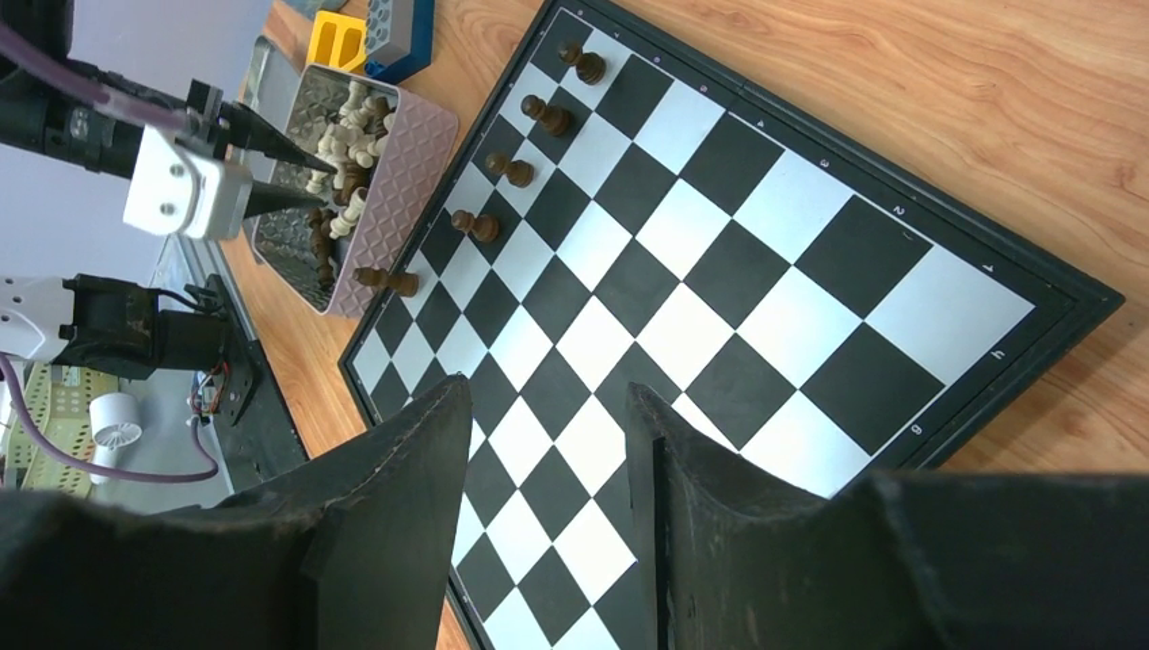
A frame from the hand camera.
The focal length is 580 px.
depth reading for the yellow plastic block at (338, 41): 53.4cm
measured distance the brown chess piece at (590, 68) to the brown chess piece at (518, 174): 6.9cm
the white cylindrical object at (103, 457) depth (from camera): 81.1cm
